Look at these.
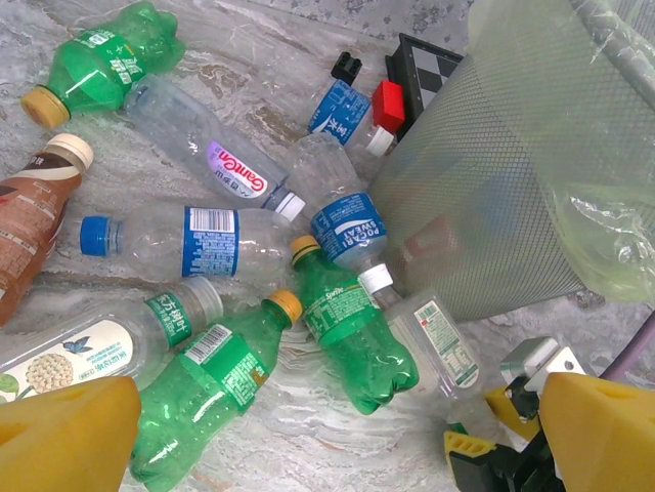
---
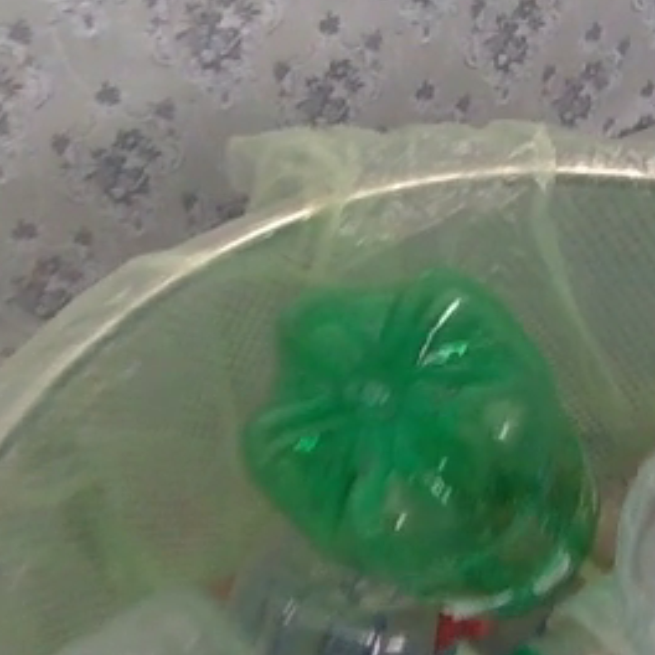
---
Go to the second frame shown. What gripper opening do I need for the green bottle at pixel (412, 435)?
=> 5.9 cm
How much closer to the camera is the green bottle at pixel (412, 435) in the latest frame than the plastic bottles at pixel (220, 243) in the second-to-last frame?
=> 13.2 cm
